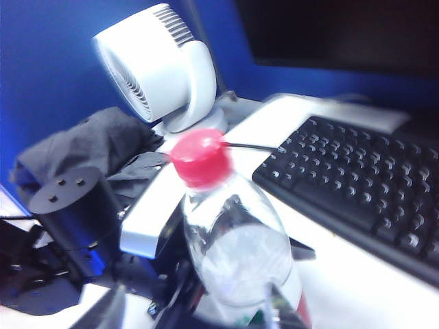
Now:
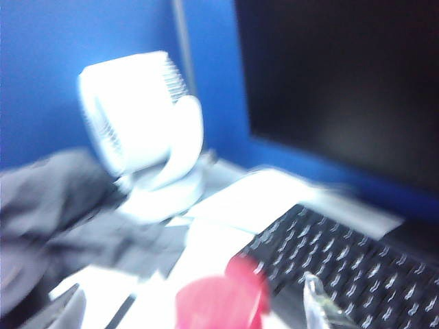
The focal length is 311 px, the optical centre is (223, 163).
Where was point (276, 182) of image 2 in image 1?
[291, 105]
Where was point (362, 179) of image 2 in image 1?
[369, 85]
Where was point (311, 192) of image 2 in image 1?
[322, 107]
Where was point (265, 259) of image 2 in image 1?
[282, 167]
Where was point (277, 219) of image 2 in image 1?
[290, 135]
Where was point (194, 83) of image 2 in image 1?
[201, 27]
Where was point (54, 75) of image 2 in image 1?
[73, 44]
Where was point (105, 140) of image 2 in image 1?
[130, 94]
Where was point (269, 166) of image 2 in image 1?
[283, 93]
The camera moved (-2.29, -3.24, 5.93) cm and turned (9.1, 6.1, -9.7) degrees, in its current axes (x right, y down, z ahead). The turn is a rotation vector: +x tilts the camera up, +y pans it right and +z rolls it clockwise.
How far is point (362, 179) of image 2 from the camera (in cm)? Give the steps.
In image 1: (369, 85)
Lens distortion: small
Without the rotation = (369, 85) rotated by (-9.1, -6.1, 9.7) degrees = (334, 159)
Disparity in x = 334 - 362 = -28 px
Pixels from centre = 334 - 223 = 111 px
Depth = (focal length · move right - pixels from centre · move ahead) / disparity = (311 · (-2.29) - 111 · 5.93) / (-28) = (-712.19 - 658.23) / (-28) = -1370.42 / (-28) = 48.9 cm
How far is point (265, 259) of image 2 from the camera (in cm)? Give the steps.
In image 1: (282, 167)
Lens distortion: small
Without the rotation = (282, 167) rotated by (-9.1, -6.1, 9.7) degrees = (243, 224)
Disparity in y = 224 - 259 = -35 px
Pixels from centre = 224 - 163 = 61 px
Depth = (focal length · move down - pixels from centre · move ahead) / disparity = (311 · (-3.24) - 61 · 5.93) / (-35) = (-1007.64 - 361.73) / (-35) = -1369.37 / (-35) = 39.1 cm
